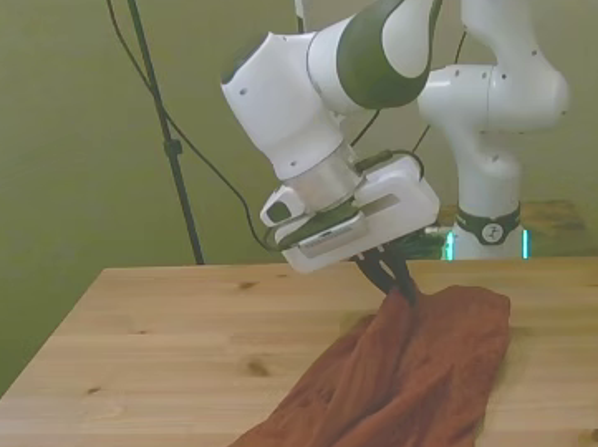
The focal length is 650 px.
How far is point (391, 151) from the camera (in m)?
0.700
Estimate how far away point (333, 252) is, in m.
0.781
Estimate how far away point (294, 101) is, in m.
0.659
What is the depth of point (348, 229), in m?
0.756
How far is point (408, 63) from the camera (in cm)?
63.4
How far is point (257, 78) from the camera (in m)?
0.641
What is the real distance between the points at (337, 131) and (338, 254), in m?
0.147
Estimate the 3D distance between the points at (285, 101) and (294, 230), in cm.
16.5
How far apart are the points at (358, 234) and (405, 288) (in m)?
0.095
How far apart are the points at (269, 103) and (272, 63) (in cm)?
3.8
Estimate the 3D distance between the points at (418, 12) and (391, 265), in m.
0.280
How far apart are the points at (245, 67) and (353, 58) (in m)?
0.107
